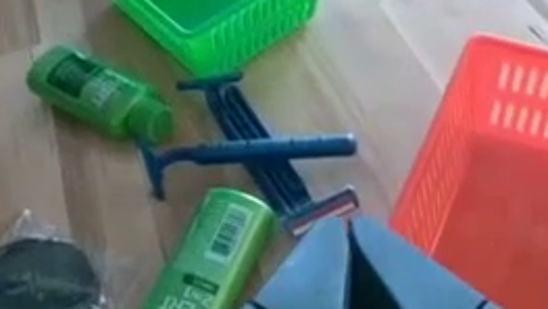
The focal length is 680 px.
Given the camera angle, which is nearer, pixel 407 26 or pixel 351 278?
pixel 351 278

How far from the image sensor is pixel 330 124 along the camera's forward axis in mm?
385

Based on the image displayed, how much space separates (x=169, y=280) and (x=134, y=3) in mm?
182

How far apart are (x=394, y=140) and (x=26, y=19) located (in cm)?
27.8

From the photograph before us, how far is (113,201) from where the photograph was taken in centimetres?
36.9

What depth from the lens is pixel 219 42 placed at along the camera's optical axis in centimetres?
38.6

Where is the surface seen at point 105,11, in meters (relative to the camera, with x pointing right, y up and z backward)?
(-0.118, 0.100, -0.470)

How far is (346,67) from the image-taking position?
41.0 cm

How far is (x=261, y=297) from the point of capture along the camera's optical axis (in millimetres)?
76

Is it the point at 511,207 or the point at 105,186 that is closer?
the point at 511,207

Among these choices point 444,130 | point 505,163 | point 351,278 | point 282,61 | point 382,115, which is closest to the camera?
point 351,278

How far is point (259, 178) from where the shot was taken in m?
0.358

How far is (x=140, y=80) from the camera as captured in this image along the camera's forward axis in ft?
1.300

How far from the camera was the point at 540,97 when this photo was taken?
0.338 meters

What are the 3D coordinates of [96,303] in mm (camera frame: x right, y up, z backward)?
(-84, -71, -327)

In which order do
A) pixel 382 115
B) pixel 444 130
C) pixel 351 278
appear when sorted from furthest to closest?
pixel 382 115, pixel 444 130, pixel 351 278

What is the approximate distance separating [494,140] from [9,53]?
319mm

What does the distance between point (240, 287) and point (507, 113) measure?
0.541ft

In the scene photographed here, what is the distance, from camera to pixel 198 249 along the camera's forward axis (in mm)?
315

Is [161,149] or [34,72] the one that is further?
[34,72]

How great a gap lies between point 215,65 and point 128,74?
0.052 metres

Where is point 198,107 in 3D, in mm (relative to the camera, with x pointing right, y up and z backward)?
(-44, 28, -403)

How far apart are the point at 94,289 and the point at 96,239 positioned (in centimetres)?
3.3
